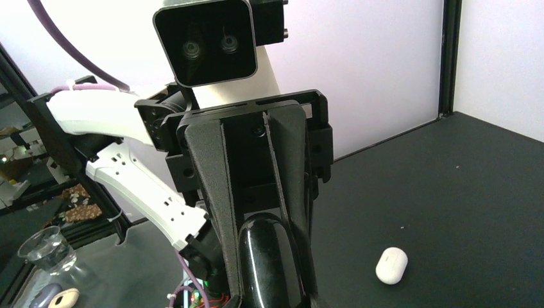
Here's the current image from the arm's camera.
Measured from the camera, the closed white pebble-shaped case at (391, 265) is 45.1 centimetres away.
